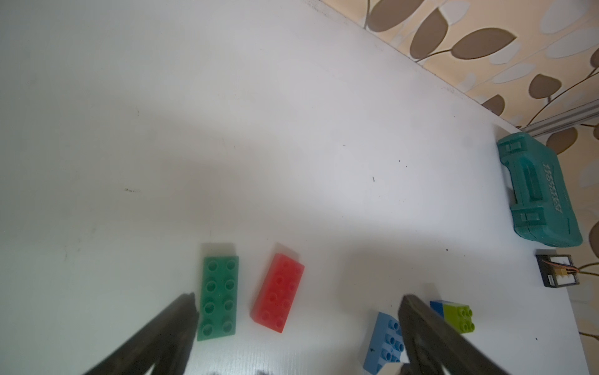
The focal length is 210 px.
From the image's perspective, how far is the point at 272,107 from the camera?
0.284 meters

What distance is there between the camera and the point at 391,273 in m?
0.301

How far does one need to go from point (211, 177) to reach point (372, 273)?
0.785ft

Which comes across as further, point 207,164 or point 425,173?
point 425,173

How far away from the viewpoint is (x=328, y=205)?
0.284 m

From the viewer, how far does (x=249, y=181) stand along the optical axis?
246 mm

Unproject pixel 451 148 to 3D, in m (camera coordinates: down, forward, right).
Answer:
(-0.077, 0.452, 0.331)

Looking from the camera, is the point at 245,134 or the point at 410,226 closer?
the point at 245,134

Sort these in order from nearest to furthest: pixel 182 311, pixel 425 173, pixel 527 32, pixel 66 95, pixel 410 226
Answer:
pixel 182 311
pixel 66 95
pixel 410 226
pixel 425 173
pixel 527 32

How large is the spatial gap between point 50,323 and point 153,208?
10.0cm

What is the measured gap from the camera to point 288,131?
28.5 cm

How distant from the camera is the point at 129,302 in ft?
0.581

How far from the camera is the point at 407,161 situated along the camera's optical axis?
378 millimetres

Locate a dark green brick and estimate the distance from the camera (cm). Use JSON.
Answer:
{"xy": [218, 297], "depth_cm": 18.9}

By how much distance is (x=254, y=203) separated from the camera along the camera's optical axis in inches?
9.53

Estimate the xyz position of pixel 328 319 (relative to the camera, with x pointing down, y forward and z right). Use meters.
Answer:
(0.147, 0.247, 0.036)

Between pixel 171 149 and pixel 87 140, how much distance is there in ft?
0.218

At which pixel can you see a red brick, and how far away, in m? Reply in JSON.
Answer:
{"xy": [278, 292], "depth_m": 0.210}

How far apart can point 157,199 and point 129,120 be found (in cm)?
8.1
